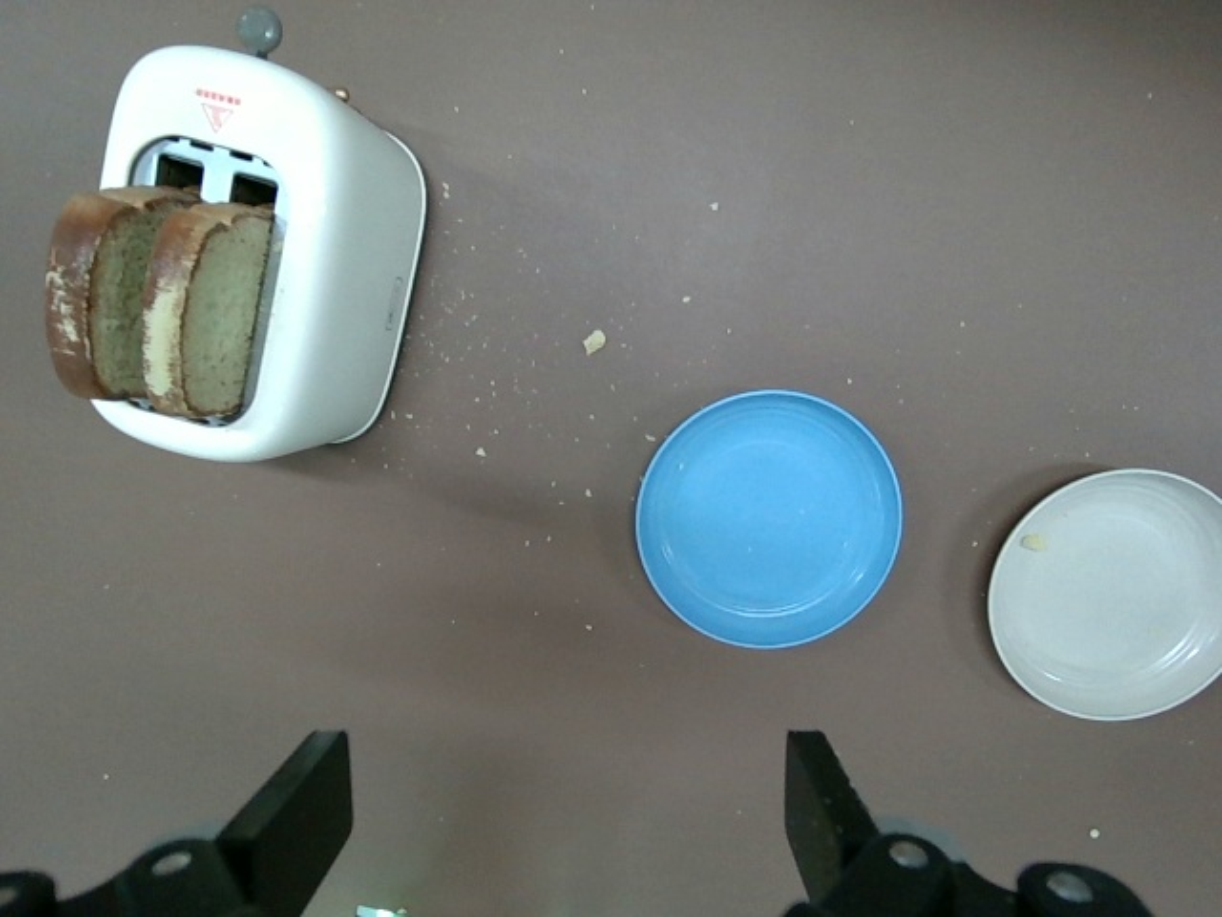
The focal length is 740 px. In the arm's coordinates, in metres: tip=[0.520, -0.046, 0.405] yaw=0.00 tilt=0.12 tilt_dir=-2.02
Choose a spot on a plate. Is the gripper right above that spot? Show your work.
Plate: at (770, 516)
Where the gripper would land: (631, 445)
Error right in the image ≈ 0.106 m
Error up in the image ≈ -0.056 m
Image right, in the arm's axes = (cos(yaw), sin(yaw)) = (cos(0.00), sin(0.00)) = (1.000, 0.000)
Image up, in the arm's axes = (-sin(yaw), cos(yaw)) = (0.000, 1.000)
Move = error right × image right + error up × image up = 0.106 × (1.000, 0.000) + (-0.056) × (0.000, 1.000) = (0.106, -0.056) m
Goal = tip + move = (0.520, -0.046) + (0.106, -0.056) = (0.626, -0.102) m
Distance to move = √(0.106² + (-0.056)²) = 0.120 m
Lined up (within 0.02 m)? 0.120 ≥ 0.02, so no
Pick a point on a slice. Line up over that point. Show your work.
Slice: at (210, 249)
Where the gripper would land: (631, 445)
Error right in the image ≈ -0.192 m
Error up in the image ≈ 0.130 m
Image right, in the arm's axes = (cos(yaw), sin(yaw)) = (cos(0.00), sin(0.00)) = (1.000, 0.000)
Image up, in the arm's axes = (-sin(yaw), cos(yaw)) = (0.000, 1.000)
Move = error right × image right + error up × image up = -0.192 × (1.000, 0.000) + 0.130 × (0.000, 1.000) = (-0.192, 0.130) m
Goal = tip + move = (0.520, -0.046) + (-0.192, 0.130) = (0.328, 0.084) m
Distance to move = √((-0.192)² + 0.130²) = 0.232 m
Lined up to begin with (within 0.02 m)? 0.232 ≥ 0.02, so no
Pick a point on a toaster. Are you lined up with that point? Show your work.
Toaster: at (231, 125)
Where the gripper would land: (631, 445)
Error right in the image ≈ -0.203 m
Error up in the image ≈ 0.199 m
Image right, in the arm's axes = (cos(yaw), sin(yaw)) = (cos(0.00), sin(0.00)) = (1.000, 0.000)
Image up, in the arm's axes = (-sin(yaw), cos(yaw)) = (0.000, 1.000)
Move = error right × image right + error up × image up = -0.203 × (1.000, 0.000) + 0.199 × (0.000, 1.000) = (-0.203, 0.199) m
Goal = tip + move = (0.520, -0.046) + (-0.203, 0.199) = (0.317, 0.153) m
Distance to move = √((-0.203)² + 0.199²) = 0.284 m
Lined up (within 0.02 m)? 0.284 ≥ 0.02, so no
